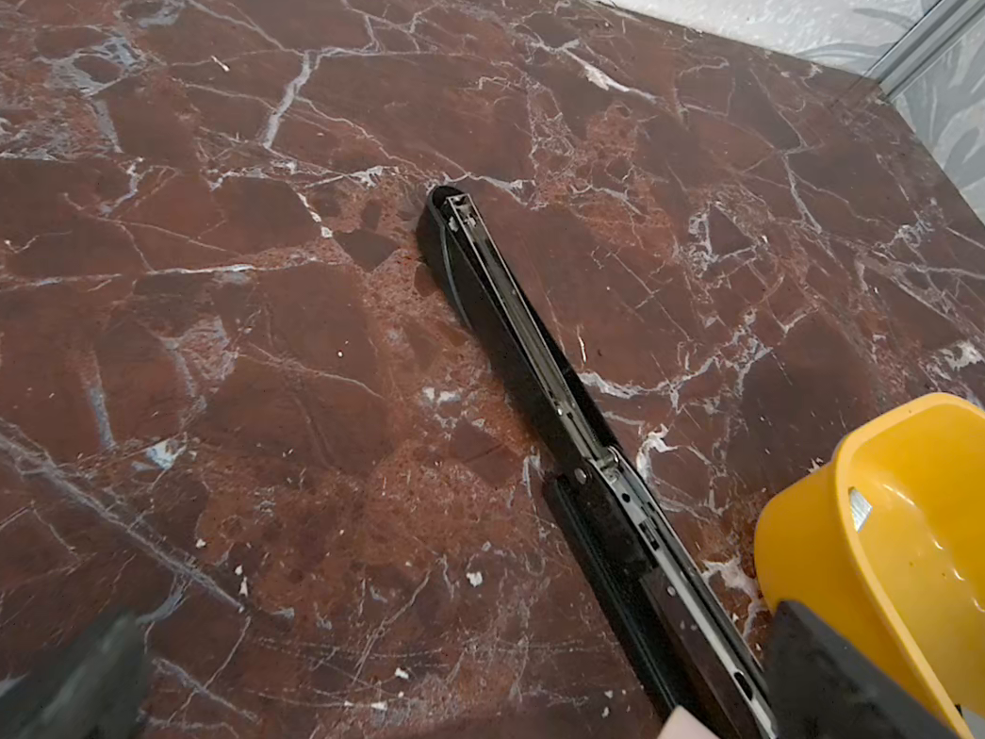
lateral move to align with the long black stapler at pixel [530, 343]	3.8 cm right
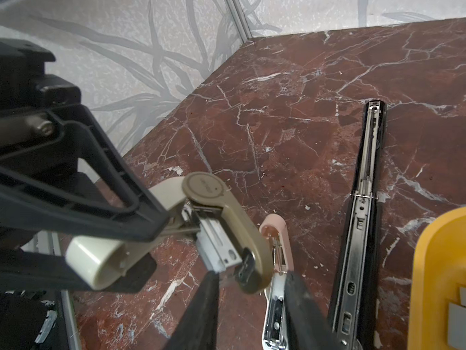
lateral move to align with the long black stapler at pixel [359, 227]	10.8 cm right
